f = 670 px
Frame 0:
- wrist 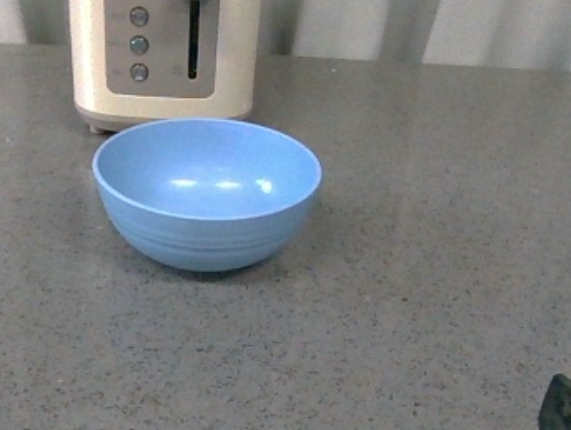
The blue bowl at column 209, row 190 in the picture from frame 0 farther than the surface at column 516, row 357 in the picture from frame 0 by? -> 9 cm
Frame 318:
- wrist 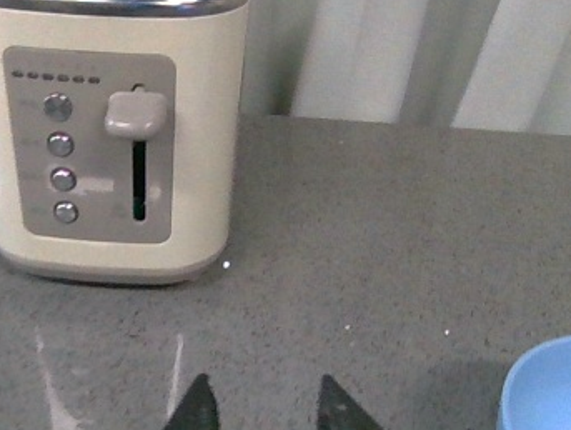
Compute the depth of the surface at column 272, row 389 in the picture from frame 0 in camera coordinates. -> 31 cm
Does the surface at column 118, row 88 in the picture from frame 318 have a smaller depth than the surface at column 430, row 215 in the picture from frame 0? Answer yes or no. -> yes
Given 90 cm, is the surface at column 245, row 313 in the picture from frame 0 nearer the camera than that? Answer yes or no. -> yes
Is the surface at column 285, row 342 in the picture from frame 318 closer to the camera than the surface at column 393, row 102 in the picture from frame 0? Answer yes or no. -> yes
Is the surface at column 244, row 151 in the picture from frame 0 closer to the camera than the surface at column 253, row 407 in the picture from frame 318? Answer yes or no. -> no
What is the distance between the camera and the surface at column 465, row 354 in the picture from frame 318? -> 40 cm
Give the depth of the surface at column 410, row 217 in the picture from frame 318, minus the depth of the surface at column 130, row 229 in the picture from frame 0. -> 17 cm
